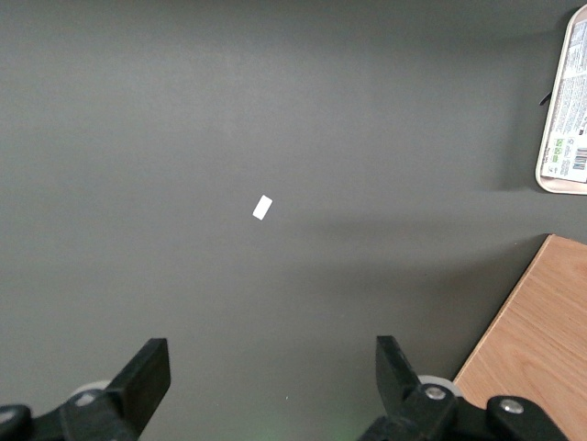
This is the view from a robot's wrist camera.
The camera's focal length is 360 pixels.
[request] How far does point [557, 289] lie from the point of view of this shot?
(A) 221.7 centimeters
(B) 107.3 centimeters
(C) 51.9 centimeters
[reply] (C) 51.9 centimeters
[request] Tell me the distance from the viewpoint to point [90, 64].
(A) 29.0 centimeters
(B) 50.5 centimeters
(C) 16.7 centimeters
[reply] (B) 50.5 centimeters
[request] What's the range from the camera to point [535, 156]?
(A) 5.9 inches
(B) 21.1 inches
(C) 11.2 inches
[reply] (B) 21.1 inches
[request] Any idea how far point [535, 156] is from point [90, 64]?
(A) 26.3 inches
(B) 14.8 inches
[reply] (A) 26.3 inches
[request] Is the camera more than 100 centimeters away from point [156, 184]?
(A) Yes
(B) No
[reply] (B) No
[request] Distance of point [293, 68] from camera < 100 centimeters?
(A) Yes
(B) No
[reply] (A) Yes
